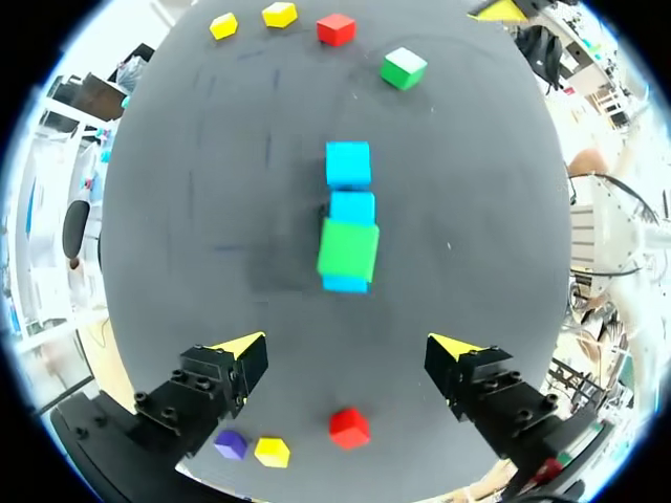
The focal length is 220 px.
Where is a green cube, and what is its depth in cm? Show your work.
Location: (348, 248)
Endpoints: (319, 246), (375, 254)
Apparent span = sqrt((375 - 319)^2 + (254 - 246)^2) = 57 px
Actual span: about 3.1 cm
Depth = focal length * actual span / apparent span = 220 * 3.1 / 57 = 12.0 cm
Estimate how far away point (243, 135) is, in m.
0.169
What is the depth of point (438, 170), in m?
0.174
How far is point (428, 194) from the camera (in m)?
0.175
